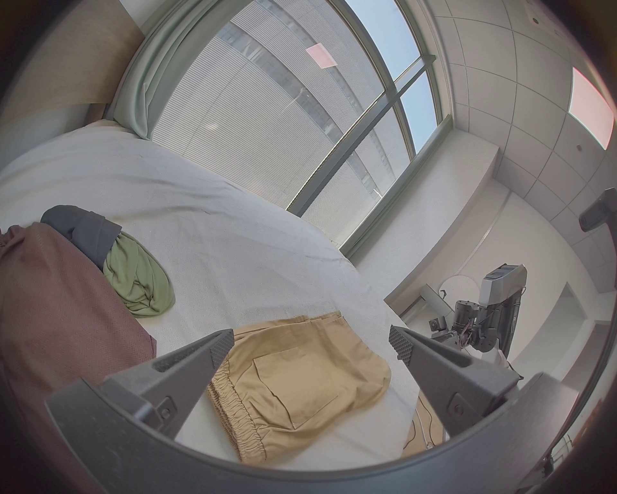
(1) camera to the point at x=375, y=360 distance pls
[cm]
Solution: 42.8
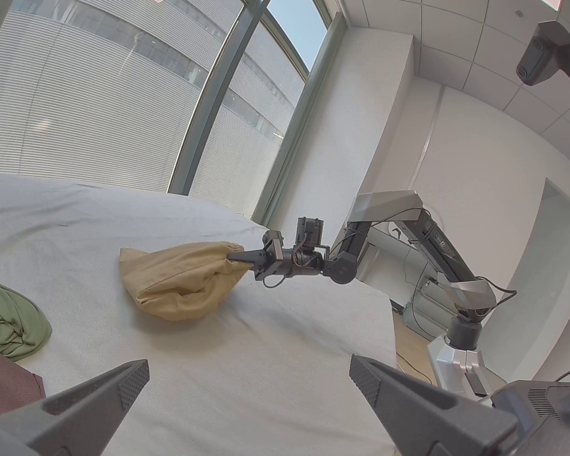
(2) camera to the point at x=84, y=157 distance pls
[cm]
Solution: 84.9
